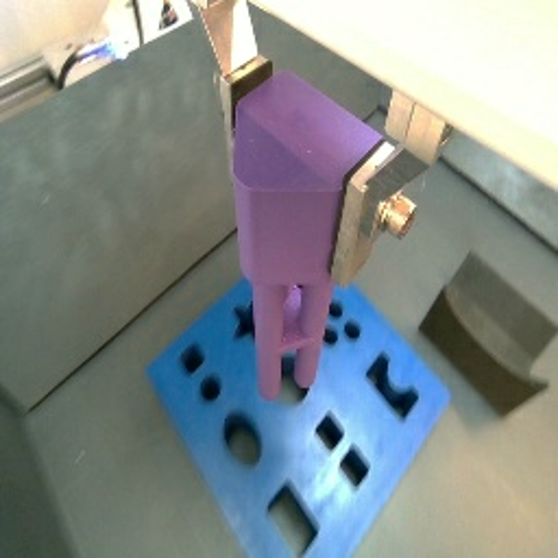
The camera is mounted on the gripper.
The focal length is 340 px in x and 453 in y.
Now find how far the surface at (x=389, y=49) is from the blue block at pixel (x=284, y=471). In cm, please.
28.9 cm
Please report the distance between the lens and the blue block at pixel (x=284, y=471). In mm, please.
307 mm
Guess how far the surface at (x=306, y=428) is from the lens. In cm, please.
32.4 cm
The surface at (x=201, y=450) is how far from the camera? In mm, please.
312 mm
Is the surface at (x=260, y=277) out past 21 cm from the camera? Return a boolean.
False
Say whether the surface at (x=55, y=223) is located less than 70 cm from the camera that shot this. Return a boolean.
True
